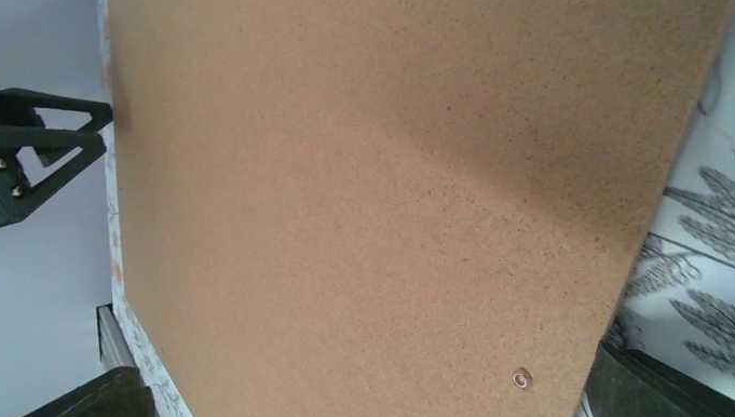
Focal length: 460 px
pixel (344, 398) depth (from camera) ... 17.5 cm.
d(pixel (22, 197), pixel (272, 253)) ... 22.2 cm.
estimated 3D distance, pixel (80, 93) to pixel (344, 398) ... 45.5 cm.
pixel (441, 409) observed depth ... 13.5 cm.
range to pixel (272, 253) ... 20.7 cm.
